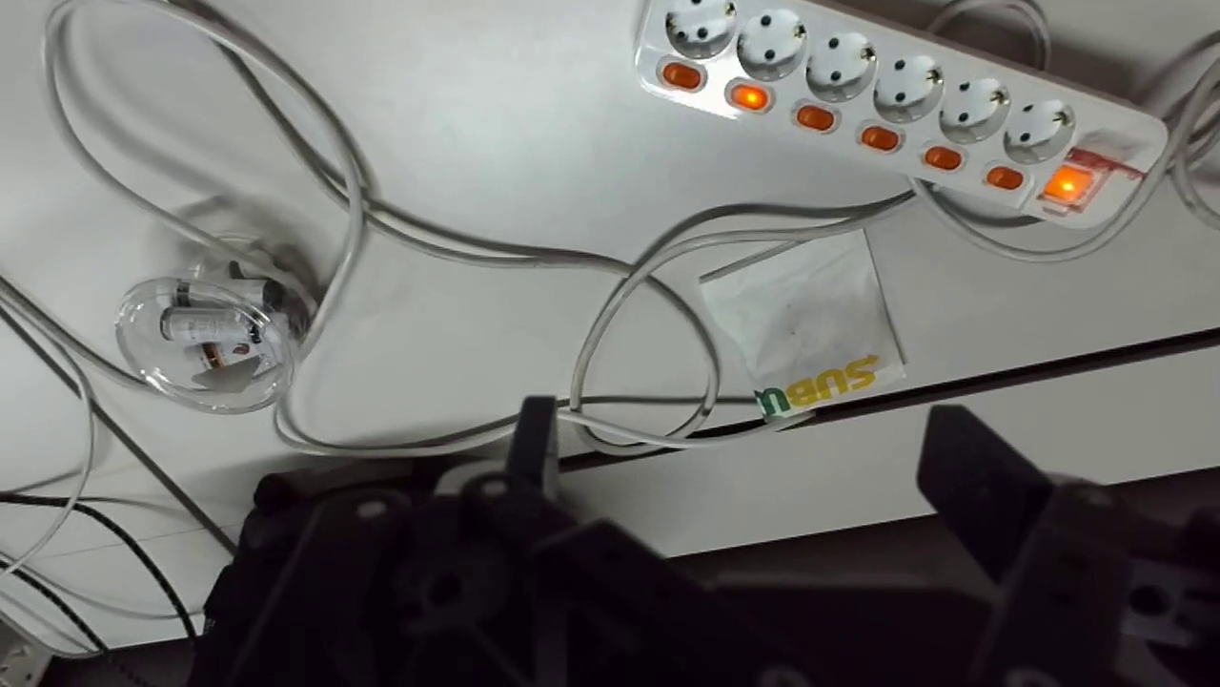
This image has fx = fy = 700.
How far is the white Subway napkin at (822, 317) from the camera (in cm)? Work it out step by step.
True size ≈ 12.1 cm
Opposite edges: (734, 348), (883, 297)
Size in pixels = √((883 − 734)² + (348 − 297)²) = 157 px
Depth = focal length × true size / size in pixels = 700 × 12.1 / 157 = 53.9 cm
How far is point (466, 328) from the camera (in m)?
0.57
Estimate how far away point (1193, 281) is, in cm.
53.8
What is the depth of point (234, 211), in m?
0.51
